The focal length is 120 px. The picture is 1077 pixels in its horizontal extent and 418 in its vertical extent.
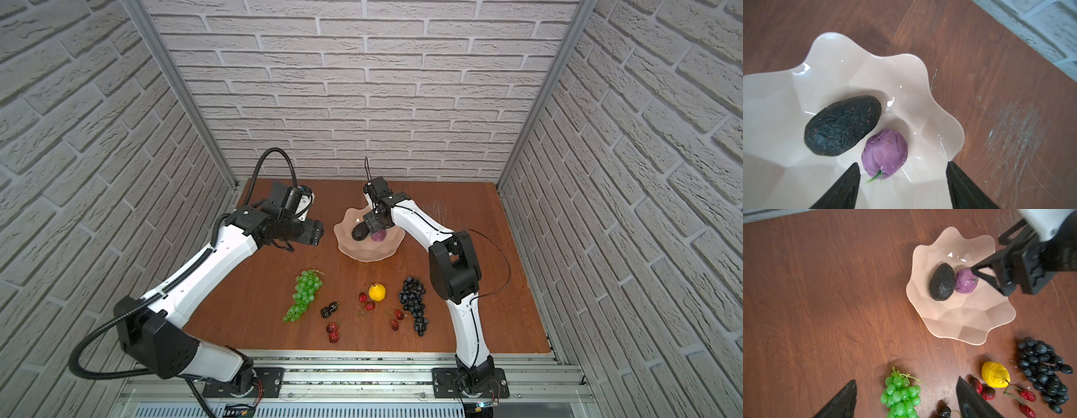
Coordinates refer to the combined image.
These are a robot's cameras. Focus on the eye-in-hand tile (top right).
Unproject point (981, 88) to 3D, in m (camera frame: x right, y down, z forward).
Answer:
(0.152, -0.025, 0.229)

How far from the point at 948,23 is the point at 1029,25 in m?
0.167

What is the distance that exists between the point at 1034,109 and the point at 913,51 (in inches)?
10.88

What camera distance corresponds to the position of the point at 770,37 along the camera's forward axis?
0.178m

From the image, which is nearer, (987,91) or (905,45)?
(905,45)

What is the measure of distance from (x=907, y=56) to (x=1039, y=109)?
1.026 ft

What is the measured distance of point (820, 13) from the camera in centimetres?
19.1

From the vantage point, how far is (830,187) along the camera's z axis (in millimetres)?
69

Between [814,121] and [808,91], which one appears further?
[808,91]

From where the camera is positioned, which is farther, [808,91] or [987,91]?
[987,91]

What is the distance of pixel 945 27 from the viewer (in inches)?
8.88

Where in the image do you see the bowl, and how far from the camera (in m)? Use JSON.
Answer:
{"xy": [906, 72], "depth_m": 0.149}

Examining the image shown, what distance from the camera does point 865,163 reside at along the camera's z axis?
0.135 m

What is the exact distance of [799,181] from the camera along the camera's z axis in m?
0.150

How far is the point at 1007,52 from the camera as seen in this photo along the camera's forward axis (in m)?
0.244

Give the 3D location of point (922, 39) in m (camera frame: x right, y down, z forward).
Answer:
(0.035, -0.109, 0.217)

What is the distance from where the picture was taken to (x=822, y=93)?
157mm

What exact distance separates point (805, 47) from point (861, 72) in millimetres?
112
